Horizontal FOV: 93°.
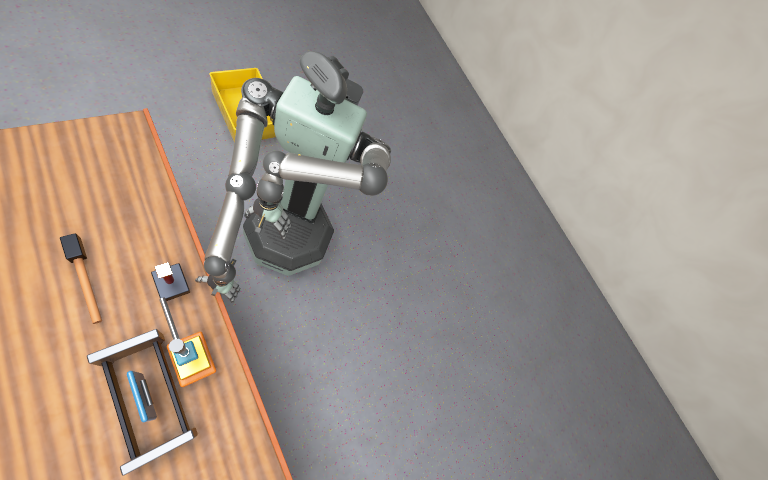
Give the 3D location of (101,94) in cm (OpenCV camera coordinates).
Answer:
(-190.4, -98.1, 247.7)

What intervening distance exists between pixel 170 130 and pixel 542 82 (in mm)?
3004

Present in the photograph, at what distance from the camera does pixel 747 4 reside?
2.064m

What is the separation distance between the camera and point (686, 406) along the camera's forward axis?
3057mm

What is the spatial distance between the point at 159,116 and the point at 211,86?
0.429 metres

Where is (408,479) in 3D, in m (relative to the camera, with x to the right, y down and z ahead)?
(0.149, 1.452, 2.228)

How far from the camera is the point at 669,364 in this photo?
306.4cm

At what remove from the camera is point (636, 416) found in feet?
9.776

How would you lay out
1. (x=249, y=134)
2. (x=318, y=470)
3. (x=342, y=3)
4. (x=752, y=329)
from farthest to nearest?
(x=342, y=3) → (x=752, y=329) → (x=318, y=470) → (x=249, y=134)

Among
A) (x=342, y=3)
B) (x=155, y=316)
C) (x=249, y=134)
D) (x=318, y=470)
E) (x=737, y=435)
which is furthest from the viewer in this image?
(x=342, y=3)

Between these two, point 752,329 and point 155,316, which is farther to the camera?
point 752,329

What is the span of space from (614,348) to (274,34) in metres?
4.011

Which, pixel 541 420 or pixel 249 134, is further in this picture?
pixel 541 420

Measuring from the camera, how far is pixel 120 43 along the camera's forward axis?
2667 mm

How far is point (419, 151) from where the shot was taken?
10.699 ft

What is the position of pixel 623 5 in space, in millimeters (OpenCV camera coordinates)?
(1659, -1624, 2546)

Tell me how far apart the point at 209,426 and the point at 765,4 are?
3.401 meters

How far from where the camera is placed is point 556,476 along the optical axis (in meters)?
2.556

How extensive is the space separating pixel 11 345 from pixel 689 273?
3.802 m

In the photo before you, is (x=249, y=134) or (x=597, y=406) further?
(x=597, y=406)

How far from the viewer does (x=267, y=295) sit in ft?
7.718

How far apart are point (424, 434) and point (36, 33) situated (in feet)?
12.190

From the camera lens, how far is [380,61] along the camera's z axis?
3526 mm
